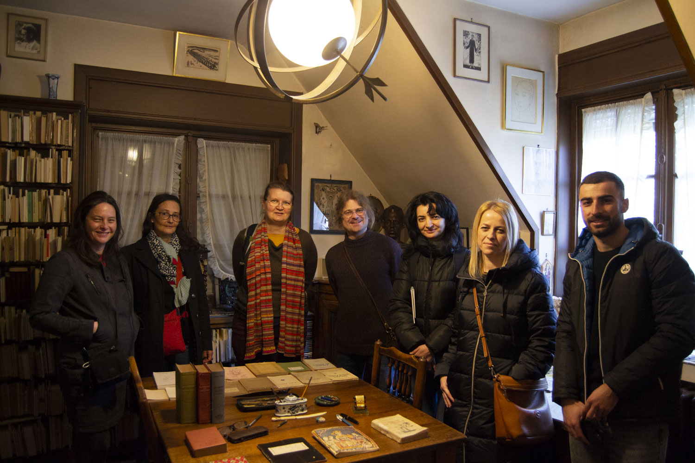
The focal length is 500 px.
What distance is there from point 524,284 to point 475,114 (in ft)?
5.05

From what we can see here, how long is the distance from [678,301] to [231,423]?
59.3 inches

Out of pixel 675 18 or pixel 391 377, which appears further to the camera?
pixel 391 377

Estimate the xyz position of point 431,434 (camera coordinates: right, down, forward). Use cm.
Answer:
(27, 65, 158)

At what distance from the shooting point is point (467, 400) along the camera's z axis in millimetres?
2004

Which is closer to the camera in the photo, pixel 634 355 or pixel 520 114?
pixel 634 355

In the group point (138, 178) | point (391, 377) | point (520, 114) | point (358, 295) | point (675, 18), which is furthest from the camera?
point (138, 178)

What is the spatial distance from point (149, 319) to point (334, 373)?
1118 mm

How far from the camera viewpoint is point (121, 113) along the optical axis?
3.72 meters

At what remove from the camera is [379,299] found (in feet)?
8.89

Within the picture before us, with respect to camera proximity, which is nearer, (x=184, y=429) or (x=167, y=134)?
(x=184, y=429)

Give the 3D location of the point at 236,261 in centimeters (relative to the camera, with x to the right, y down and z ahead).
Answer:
(-68, 18, 305)

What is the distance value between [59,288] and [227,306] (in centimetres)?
187

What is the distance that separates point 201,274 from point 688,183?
2.95 meters

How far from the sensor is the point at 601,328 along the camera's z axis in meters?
1.73

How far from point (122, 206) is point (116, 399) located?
1951 millimetres

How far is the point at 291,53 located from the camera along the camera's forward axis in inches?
55.3

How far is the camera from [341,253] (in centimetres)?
283

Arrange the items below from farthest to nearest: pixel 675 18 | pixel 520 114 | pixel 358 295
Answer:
pixel 520 114, pixel 358 295, pixel 675 18

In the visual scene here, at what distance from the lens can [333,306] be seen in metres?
3.84

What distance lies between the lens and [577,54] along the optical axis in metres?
3.33

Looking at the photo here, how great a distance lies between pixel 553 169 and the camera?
346cm

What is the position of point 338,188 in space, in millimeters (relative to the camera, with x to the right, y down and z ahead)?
(-87, -392, 4547)
